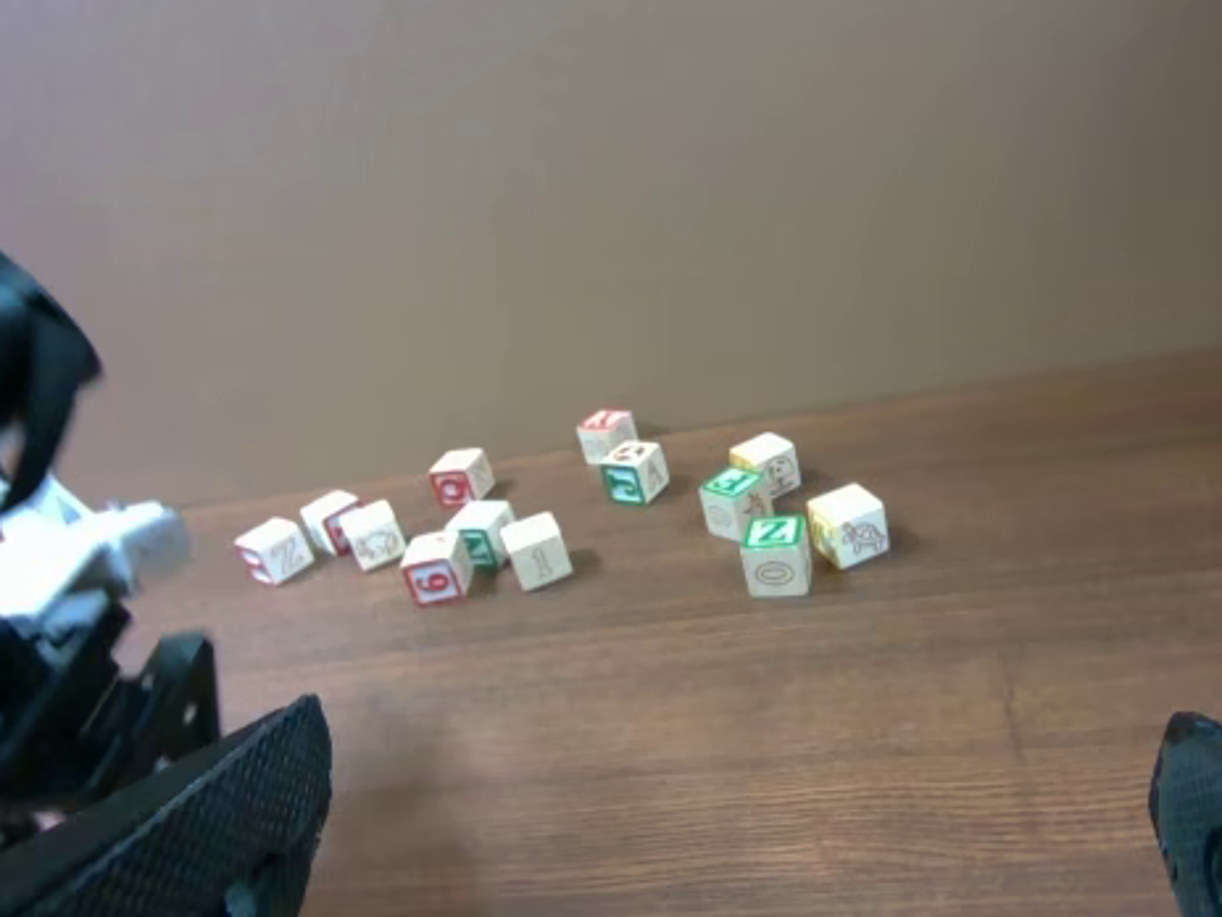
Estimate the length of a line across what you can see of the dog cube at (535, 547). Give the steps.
Physical span: about 3.7 cm
Endpoints: (525, 520), (549, 581)
Apparent span = sqrt((549 - 525)^2 + (581 - 520)^2) = 66 px
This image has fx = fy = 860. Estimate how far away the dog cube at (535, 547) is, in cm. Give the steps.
Depth = focal length * physical span / apparent span = 860 * 3.7 / 66 = 48.2 cm
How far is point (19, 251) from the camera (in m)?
0.606
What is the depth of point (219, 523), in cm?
65.3
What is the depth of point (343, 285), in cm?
60.7
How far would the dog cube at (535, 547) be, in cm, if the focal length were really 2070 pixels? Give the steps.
Depth = focal length * physical span / apparent span = 2070 * 3.7 / 66 = 116.0 cm
